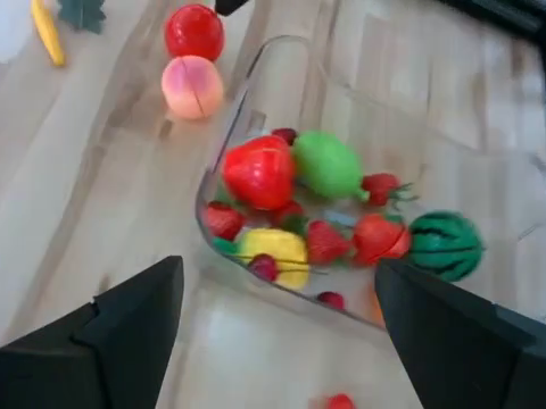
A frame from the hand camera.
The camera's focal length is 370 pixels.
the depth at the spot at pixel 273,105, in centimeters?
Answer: roughly 36.8 cm
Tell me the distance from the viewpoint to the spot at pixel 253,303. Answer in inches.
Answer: roughly 11.6 in
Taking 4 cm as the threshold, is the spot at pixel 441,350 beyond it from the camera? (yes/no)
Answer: yes
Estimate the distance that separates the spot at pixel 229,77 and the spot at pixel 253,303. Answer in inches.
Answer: roughly 8.5 in
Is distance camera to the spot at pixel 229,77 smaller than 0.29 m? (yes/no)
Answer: no
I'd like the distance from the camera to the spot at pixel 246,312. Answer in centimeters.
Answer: roughly 29.0 cm
